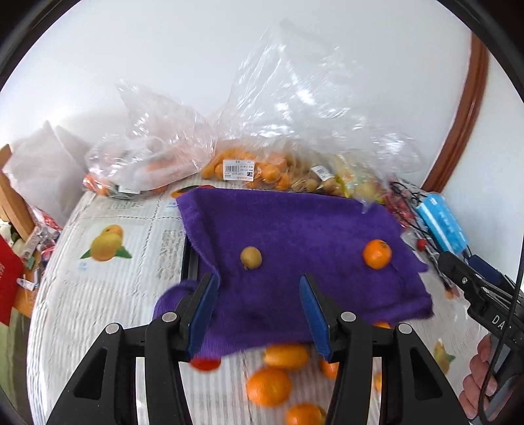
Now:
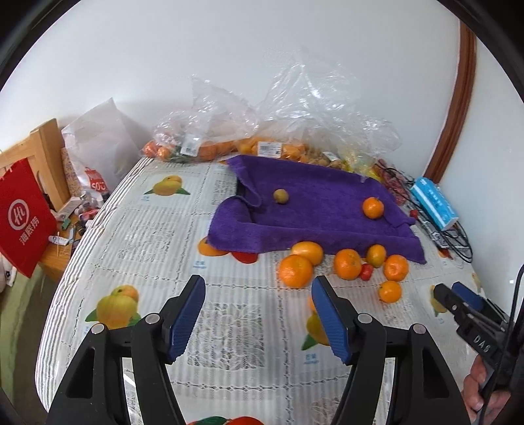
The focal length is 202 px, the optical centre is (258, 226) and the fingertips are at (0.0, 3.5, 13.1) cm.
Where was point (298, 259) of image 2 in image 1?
[272, 381]
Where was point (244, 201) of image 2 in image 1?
[193, 287]
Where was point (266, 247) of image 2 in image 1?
[232, 346]
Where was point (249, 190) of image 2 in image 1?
[203, 261]
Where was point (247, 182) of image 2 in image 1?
[201, 245]
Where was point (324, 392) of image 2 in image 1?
out of view
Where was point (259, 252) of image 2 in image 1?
[222, 354]
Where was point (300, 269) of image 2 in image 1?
[274, 392]
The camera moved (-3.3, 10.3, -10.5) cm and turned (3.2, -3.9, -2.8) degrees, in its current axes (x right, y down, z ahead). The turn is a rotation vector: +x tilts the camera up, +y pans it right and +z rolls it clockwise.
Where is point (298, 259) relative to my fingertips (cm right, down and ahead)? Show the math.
Same point in image 1: (272, 381)
Lens distortion: too large to triangulate
Depth by eye ≈ 23.1 cm
Right of the camera ≈ 4.7 cm
Down from the camera ≈ 3.9 cm
Offset = (right, down, depth) − fingertips = (4.7, 3.9, 23.1) − (0.0, 3.5, 13.1) = (4.7, 0.4, 10.0) cm
Between the fingers? no
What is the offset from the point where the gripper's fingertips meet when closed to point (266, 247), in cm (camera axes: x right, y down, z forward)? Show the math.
Same point in image 1: (232, 346)
Lens distortion: too large to triangulate
Depth by eye ≈ 26.3 cm
Right of the camera = (x − centre x) × depth ÷ focal length = (266 − 258) × 26.3 ÷ 202 = 1.0 cm
Down from the camera = (y − centre y) × depth ÷ focal length = (247 − 226) × 26.3 ÷ 202 = 2.7 cm
Offset = (right, down, depth) − fingertips = (1.0, 2.7, 26.3) − (0.0, 3.5, 13.1) = (1.0, -0.8, 13.2) cm
Between the fingers? no
